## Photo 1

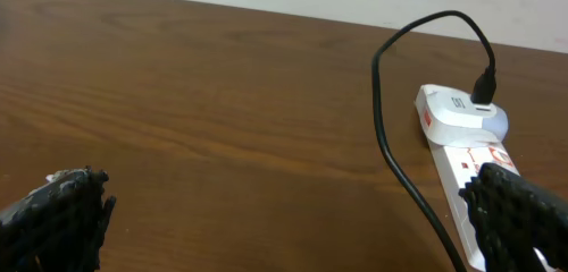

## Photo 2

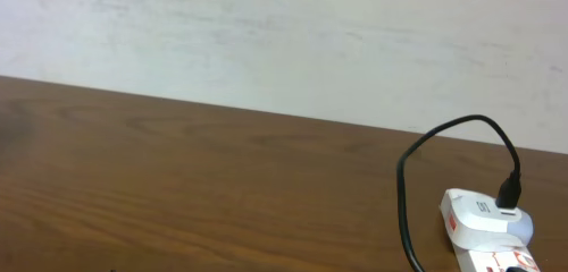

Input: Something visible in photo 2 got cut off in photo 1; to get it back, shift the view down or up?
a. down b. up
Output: b.
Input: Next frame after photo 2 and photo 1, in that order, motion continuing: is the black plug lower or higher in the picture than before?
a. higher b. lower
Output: a.
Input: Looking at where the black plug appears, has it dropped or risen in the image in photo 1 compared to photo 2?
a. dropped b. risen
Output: b.
